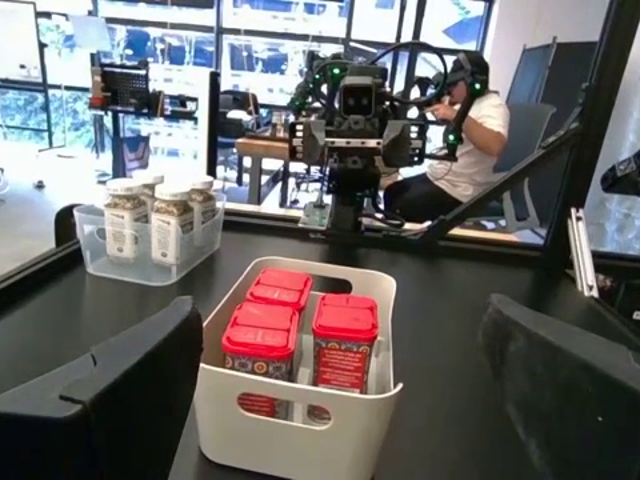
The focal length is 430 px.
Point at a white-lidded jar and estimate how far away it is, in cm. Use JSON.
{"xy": [127, 212], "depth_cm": 51.3}
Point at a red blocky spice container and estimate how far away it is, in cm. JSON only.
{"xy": [346, 314], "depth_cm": 32.2}
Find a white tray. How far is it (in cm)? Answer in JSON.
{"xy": [292, 448], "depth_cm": 26.5}
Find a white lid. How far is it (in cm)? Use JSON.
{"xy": [171, 192], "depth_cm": 52.2}
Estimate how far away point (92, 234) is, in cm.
50.3
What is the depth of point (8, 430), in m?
0.045
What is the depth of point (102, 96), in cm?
277.5
